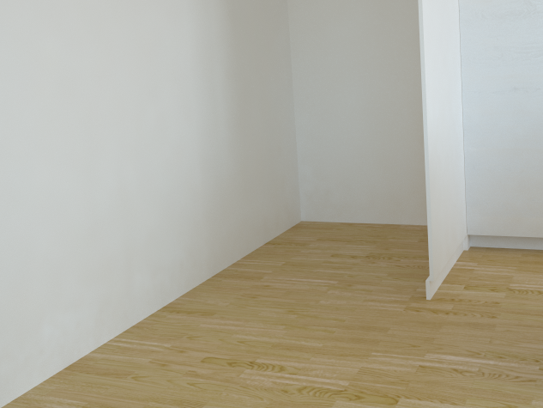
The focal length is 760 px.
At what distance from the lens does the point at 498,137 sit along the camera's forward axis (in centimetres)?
455

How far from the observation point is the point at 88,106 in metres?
3.47

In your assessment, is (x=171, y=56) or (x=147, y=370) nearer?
(x=147, y=370)

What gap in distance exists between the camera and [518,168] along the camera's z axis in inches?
179

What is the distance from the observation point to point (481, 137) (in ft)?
15.1

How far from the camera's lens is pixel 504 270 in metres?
4.34

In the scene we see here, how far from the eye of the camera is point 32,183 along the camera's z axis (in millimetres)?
3149

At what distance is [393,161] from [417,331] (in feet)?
7.03

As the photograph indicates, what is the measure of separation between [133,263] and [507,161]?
230 centimetres

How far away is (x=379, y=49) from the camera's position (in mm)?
5342

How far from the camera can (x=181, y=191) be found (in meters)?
4.24

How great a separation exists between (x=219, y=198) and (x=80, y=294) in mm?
1375

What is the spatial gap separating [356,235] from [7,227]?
2821 millimetres

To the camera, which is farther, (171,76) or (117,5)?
(171,76)

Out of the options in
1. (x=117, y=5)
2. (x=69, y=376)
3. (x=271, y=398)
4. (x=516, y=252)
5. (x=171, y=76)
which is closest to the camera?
(x=271, y=398)

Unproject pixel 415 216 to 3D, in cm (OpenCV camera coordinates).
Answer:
(104, 9, 550)

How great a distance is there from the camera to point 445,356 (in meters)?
3.24

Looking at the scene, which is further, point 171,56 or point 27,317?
point 171,56

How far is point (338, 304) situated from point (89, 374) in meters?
1.32

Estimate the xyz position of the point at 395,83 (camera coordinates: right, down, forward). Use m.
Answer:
(0.88, -0.85, 5.35)

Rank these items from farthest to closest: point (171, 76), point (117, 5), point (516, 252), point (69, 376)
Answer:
point (516, 252) → point (171, 76) → point (117, 5) → point (69, 376)

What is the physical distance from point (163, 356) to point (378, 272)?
1.52 meters

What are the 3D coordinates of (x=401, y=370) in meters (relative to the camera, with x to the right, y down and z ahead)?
(0.53, 0.67, 3.13)
